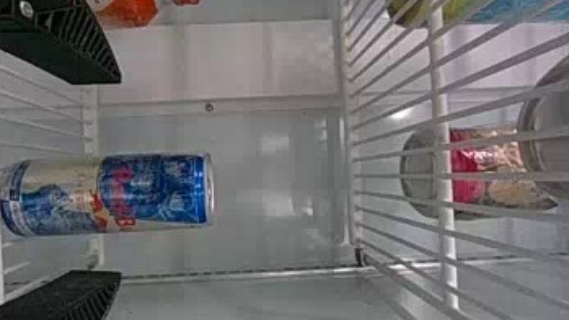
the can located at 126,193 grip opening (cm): 5
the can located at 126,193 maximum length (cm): 13
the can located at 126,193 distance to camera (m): 0.22
